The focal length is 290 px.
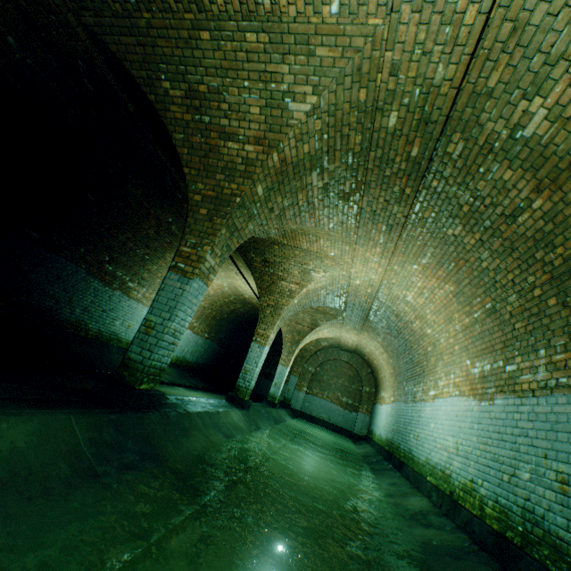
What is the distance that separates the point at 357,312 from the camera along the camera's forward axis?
1044 centimetres

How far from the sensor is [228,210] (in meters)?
4.30

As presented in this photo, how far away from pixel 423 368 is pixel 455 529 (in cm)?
454

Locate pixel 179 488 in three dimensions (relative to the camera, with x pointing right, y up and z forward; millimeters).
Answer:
(-1025, -1968, 2768)

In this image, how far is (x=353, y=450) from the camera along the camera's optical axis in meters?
11.4

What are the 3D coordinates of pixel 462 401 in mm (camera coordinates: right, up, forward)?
(3261, -2128, 5258)

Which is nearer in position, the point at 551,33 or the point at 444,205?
the point at 551,33

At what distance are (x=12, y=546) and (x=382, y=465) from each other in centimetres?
903

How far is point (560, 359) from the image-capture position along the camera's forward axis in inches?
123

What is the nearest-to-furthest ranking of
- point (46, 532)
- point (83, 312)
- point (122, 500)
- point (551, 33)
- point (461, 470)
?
point (46, 532) < point (122, 500) < point (551, 33) < point (461, 470) < point (83, 312)

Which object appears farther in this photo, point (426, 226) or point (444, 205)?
point (426, 226)

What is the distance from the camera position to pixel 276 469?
5.20 meters

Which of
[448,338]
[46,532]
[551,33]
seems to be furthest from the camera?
[448,338]

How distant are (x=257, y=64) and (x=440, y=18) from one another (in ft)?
6.56

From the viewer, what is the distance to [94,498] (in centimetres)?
205

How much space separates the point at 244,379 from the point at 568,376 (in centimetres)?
706

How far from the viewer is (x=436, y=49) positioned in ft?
9.07

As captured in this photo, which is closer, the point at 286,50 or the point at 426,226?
the point at 286,50

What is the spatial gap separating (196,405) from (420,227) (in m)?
5.41

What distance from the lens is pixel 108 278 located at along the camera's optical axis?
868cm

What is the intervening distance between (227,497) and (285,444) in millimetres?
4981

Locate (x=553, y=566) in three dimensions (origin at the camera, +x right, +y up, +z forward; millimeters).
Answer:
(2421, -2542, 2578)

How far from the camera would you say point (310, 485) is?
16.5 feet
